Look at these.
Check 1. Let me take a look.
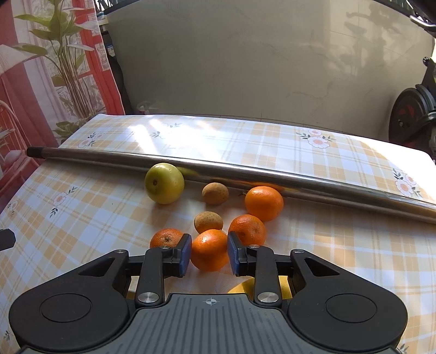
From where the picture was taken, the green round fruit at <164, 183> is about 9.3 inches away.
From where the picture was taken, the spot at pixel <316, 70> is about 39.9 inches away.
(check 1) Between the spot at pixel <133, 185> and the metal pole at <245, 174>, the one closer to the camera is the metal pole at <245, 174>.
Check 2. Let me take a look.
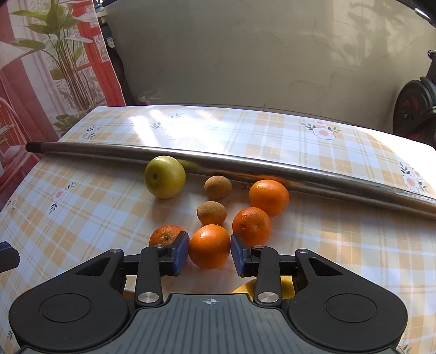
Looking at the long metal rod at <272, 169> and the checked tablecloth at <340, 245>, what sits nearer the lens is the checked tablecloth.
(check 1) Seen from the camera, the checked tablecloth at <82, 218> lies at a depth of 10.4 inches.
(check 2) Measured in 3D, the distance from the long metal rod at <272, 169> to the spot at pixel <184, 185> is 4.5 inches.
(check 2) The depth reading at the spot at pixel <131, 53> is 50.9 inches.
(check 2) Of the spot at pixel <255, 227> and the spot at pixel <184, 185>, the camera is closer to the spot at pixel <255, 227>.
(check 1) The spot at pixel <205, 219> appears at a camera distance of 8.2 inches.
